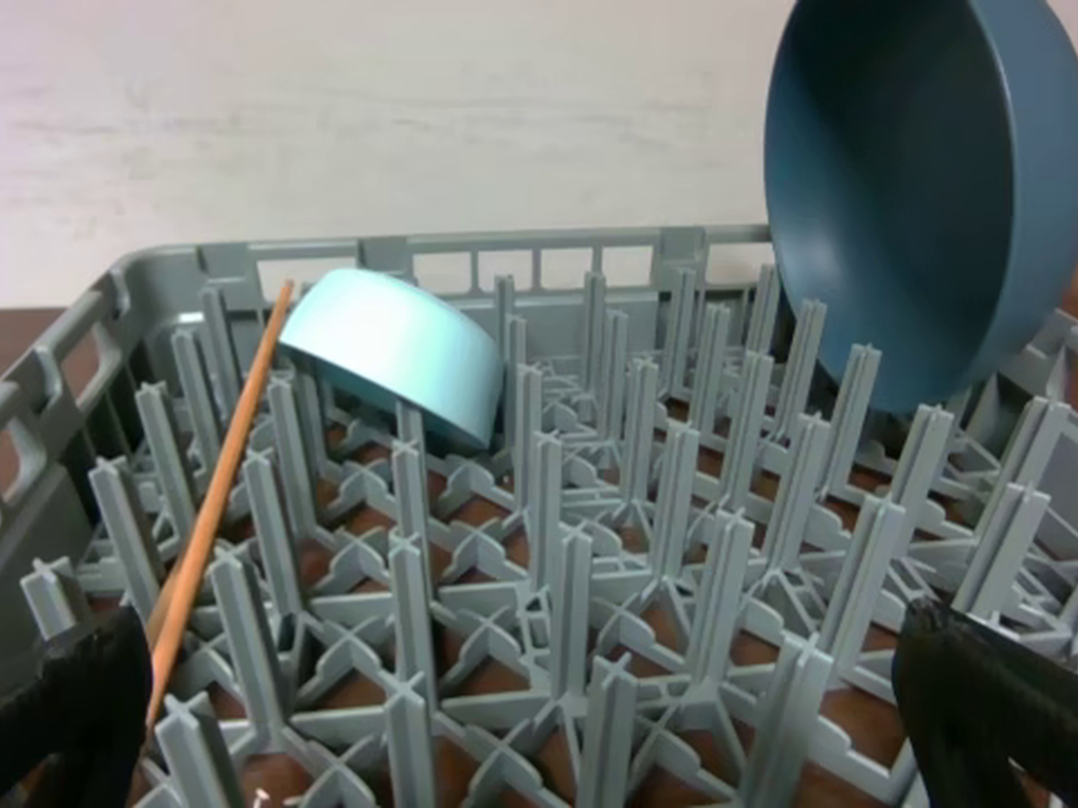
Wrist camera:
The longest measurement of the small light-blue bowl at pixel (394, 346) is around 0.099 m.
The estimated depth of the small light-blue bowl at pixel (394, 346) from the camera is 0.308 m.
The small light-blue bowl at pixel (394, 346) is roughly 0.057 m across.
